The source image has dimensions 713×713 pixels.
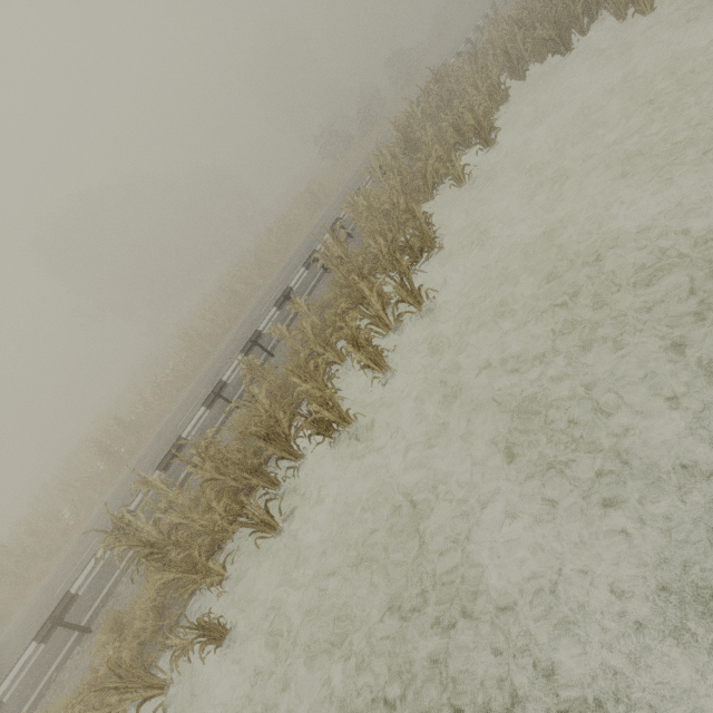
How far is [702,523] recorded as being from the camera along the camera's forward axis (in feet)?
10.3

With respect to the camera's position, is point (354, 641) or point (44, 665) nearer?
point (354, 641)

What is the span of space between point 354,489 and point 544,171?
347 inches

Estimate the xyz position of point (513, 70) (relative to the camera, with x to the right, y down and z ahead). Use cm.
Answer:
(561, -1024, 1277)

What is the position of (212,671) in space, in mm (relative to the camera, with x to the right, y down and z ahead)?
(-2441, 5324, 6031)

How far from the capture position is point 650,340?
4.46 metres

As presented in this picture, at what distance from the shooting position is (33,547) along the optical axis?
52.7 feet

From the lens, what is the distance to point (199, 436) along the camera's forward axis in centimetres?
1123

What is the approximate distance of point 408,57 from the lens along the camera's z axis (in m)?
35.0

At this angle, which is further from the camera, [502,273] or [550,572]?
[502,273]

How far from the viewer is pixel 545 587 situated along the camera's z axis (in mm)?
3623

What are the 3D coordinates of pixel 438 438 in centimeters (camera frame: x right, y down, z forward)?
(134, 134, 583)

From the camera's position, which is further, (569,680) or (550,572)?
(550,572)

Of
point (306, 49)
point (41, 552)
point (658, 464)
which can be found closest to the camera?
point (658, 464)

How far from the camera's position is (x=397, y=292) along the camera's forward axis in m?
6.94

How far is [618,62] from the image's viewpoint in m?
9.37

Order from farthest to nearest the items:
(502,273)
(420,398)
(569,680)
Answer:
(502,273) → (420,398) → (569,680)

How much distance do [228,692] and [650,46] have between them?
1609 cm

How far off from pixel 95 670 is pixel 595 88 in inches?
691

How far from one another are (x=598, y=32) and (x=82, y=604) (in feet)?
72.4

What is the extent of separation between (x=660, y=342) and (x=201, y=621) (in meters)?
7.48

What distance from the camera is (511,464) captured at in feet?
15.4
